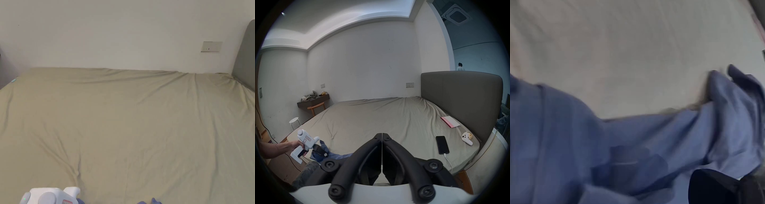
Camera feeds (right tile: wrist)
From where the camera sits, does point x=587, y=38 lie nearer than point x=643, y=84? yes
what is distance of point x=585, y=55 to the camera 13.6 cm
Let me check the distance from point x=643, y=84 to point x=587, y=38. 7.3 cm
